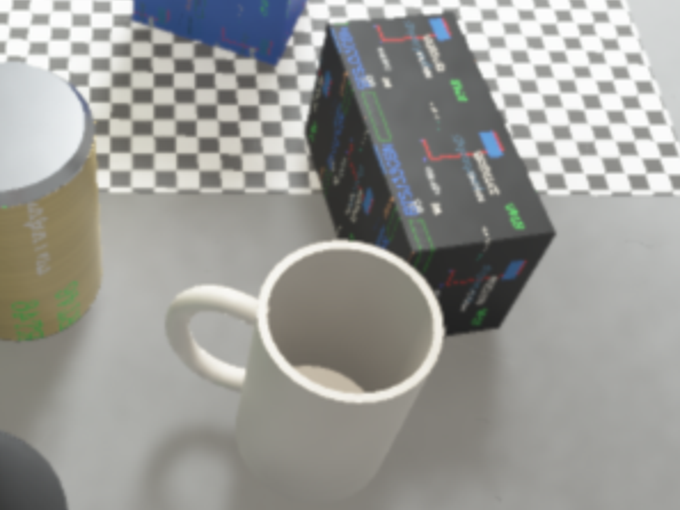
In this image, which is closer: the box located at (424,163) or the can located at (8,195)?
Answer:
The can, I think.
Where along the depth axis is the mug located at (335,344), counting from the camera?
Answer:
The camera is 443 millimeters from the mug located at (335,344).
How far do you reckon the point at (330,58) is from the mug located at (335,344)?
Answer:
Best guess: 137 millimeters.
